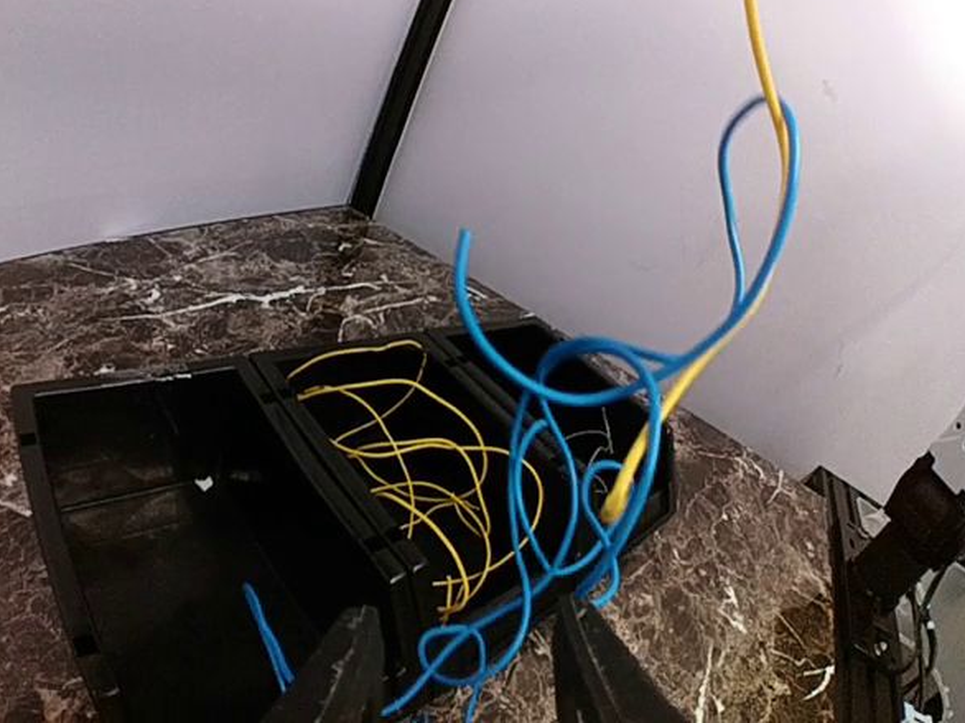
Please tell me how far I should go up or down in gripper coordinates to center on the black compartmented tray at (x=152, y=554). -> Down by 4.2 inches
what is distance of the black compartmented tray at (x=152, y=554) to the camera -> 9.2 inches
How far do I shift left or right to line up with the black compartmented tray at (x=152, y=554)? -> Left by 5.9 inches
